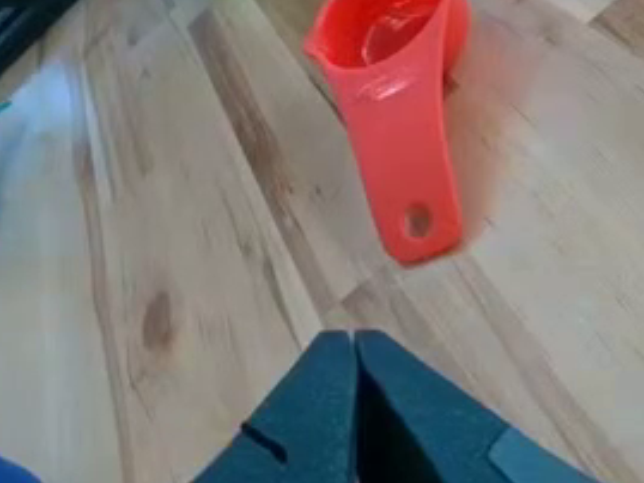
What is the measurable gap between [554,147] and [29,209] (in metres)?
0.34

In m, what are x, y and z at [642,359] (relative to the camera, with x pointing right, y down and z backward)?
(0.078, 0.029, -0.194)

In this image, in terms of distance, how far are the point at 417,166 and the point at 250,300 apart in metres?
0.09

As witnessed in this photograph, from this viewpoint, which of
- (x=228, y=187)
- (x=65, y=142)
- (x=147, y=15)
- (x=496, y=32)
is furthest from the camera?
(x=147, y=15)

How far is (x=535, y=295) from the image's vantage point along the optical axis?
222 mm

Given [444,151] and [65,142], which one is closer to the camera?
[444,151]

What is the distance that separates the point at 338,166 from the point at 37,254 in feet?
0.69

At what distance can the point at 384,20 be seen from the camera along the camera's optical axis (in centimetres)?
31.7

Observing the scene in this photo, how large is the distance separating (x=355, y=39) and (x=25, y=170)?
29.3cm

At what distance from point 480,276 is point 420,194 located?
0.04m

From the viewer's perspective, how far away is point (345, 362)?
3.63 inches

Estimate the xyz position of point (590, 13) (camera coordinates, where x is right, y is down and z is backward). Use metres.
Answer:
(0.092, -0.079, -0.272)

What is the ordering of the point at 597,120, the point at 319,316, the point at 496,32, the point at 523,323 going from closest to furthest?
the point at 523,323 < the point at 597,120 < the point at 319,316 < the point at 496,32

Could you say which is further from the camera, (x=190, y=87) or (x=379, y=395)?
(x=190, y=87)

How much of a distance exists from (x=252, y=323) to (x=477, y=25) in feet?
0.48

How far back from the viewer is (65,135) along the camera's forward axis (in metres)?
0.51

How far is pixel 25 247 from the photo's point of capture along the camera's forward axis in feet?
1.47

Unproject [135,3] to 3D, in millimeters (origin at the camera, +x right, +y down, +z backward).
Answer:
(-140, -178, -570)

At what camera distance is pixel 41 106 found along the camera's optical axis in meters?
0.57

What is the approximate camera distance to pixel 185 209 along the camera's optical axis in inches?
14.23

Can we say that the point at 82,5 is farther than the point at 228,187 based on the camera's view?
Yes

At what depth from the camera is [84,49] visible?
583 mm

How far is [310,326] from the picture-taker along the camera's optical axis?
0.27 metres
